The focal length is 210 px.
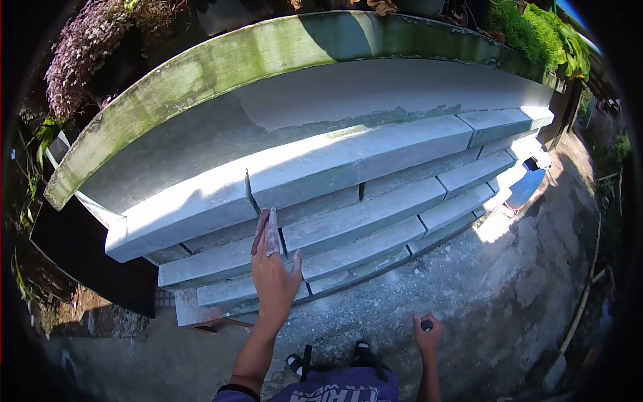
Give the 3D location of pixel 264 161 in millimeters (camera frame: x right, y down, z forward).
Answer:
(-127, -91, 437)

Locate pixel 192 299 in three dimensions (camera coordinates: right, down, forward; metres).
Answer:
(-0.884, 0.663, 1.086)

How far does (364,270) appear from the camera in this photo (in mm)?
1055

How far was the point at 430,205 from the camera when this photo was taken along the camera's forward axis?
91.3cm

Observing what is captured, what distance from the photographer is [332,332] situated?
1.258 metres

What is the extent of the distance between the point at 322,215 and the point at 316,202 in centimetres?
6.8

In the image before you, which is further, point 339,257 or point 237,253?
point 339,257

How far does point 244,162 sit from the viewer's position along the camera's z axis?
17.63 inches

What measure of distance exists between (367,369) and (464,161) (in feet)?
2.848

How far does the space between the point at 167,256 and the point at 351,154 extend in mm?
675

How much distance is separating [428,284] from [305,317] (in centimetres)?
98.8

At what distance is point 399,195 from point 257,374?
0.669 m

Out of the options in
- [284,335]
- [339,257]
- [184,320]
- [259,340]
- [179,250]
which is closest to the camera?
[259,340]

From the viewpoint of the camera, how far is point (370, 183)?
0.606m

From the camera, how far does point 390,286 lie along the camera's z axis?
4.667 feet

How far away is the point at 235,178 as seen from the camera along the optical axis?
0.412 m

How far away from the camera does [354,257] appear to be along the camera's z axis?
2.763 feet

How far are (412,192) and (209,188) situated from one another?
619mm

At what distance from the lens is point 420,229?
0.877m

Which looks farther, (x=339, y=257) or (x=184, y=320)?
(x=184, y=320)

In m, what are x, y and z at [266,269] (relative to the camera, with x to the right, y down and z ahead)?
(-0.093, 0.112, 0.323)

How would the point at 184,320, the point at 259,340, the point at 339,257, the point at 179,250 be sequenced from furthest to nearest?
1. the point at 184,320
2. the point at 339,257
3. the point at 179,250
4. the point at 259,340

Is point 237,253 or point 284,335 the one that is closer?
point 237,253
